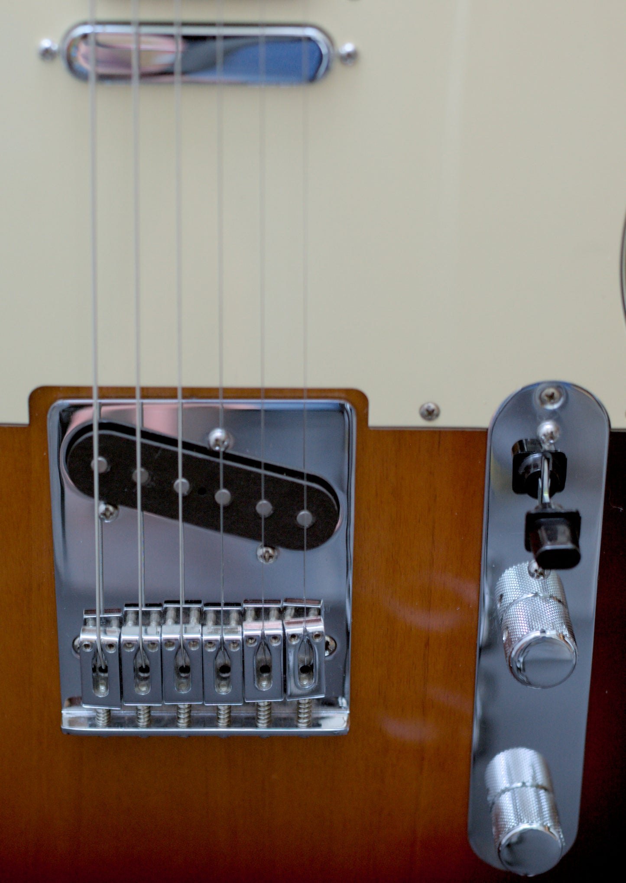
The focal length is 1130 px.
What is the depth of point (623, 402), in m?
0.299
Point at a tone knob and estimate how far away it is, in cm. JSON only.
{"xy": [523, 811], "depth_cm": 30.3}
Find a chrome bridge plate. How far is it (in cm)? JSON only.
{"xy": [244, 571], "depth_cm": 30.8}
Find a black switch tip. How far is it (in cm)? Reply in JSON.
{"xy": [553, 538], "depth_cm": 28.3}
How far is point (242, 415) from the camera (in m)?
0.298
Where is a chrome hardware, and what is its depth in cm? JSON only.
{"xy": [535, 619], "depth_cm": 29.4}
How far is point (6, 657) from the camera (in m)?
0.315
